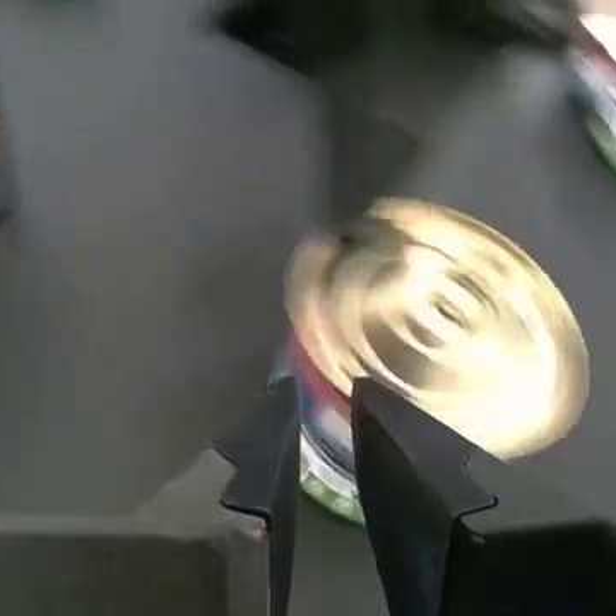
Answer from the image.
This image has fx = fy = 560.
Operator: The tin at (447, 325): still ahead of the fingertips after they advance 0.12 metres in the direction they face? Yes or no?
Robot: No
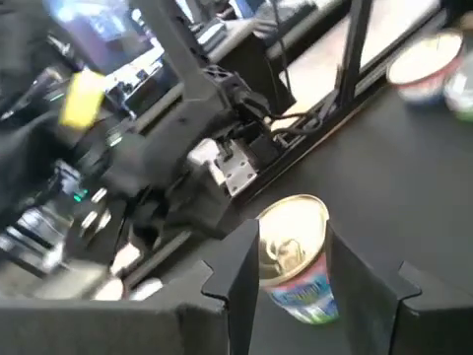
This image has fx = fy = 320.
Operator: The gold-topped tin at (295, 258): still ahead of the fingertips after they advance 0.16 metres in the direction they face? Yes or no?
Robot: No
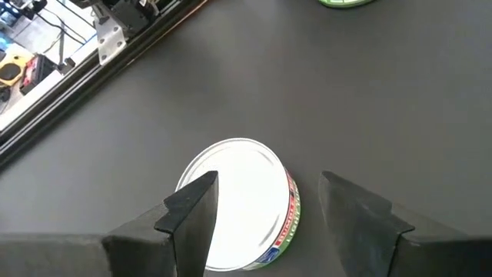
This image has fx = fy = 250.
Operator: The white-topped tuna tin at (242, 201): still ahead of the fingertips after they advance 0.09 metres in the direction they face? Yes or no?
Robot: No
